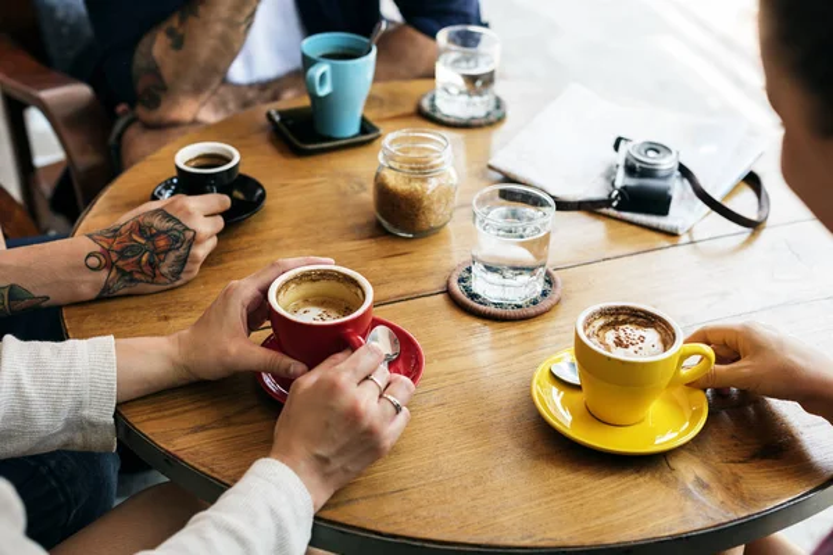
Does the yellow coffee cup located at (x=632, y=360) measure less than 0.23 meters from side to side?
yep
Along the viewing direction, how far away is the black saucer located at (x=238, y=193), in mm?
about 1405 millimeters
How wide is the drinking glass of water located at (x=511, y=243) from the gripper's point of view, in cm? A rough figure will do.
about 7 centimeters
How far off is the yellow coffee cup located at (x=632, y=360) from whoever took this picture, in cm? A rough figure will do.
about 106 centimeters
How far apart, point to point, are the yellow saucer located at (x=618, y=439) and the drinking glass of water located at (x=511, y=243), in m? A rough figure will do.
about 0.24 meters
